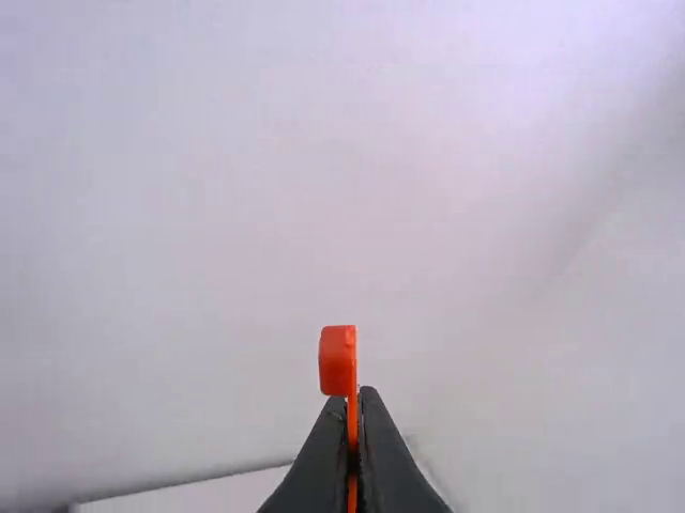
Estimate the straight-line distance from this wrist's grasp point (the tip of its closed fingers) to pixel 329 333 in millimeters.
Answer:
22

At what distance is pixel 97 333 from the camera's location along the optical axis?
0.40 metres

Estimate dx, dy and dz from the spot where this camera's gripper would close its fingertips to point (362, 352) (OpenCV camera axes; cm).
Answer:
(1.7, 11.7, 59.4)

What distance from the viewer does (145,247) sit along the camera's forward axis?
0.38 metres

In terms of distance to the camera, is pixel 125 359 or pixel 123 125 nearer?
pixel 123 125

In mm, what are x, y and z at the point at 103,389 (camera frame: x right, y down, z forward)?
(-267, 139, 446)

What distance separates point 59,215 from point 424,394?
0.80 m

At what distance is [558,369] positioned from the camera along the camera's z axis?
0.90m

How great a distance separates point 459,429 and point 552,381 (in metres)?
0.25

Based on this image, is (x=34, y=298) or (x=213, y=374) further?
(x=213, y=374)

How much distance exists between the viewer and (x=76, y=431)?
1.506ft

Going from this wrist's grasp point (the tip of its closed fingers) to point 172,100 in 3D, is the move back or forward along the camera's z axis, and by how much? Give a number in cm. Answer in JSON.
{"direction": "forward", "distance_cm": 22.6}

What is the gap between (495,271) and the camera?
0.78 m

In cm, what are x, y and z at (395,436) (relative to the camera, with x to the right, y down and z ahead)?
(0.7, 3.0, 7.1)

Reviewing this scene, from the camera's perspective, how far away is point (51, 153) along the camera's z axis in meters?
0.30

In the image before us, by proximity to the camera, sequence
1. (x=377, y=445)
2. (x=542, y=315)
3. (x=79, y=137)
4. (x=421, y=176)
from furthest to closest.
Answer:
(x=542, y=315) → (x=421, y=176) → (x=79, y=137) → (x=377, y=445)

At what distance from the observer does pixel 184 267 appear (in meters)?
0.41

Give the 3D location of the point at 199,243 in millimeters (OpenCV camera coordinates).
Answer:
(-148, -17, 406)

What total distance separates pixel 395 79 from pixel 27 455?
55.0cm

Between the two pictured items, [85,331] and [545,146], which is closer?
[85,331]

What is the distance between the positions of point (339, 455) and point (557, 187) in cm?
75.3

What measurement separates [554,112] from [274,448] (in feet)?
2.25

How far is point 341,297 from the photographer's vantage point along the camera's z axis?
57.5cm

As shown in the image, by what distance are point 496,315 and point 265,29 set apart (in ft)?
2.45

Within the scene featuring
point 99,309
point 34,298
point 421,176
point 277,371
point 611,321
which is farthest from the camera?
point 611,321

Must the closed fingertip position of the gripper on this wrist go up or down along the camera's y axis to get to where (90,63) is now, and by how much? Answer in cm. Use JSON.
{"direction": "up", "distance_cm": 16.9}

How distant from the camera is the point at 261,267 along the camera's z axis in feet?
1.53
